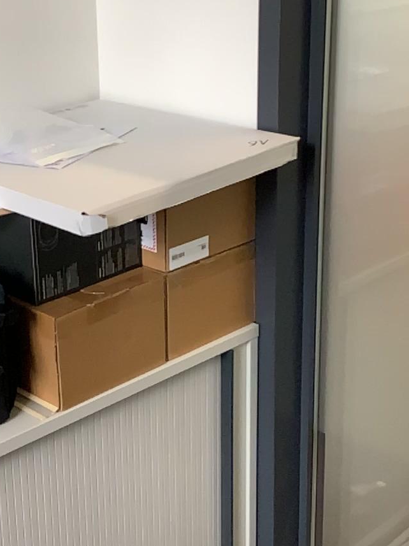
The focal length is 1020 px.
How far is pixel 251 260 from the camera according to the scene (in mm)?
1932

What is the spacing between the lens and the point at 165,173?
1634 millimetres

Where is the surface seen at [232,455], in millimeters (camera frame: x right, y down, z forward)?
(54, 364, 2055)

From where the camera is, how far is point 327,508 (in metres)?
2.71

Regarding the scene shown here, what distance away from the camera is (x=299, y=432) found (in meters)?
2.11

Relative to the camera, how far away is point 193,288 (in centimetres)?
185

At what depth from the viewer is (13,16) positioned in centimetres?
194

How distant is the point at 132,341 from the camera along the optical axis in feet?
5.81

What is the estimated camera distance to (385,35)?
184cm

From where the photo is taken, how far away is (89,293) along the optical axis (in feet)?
5.48
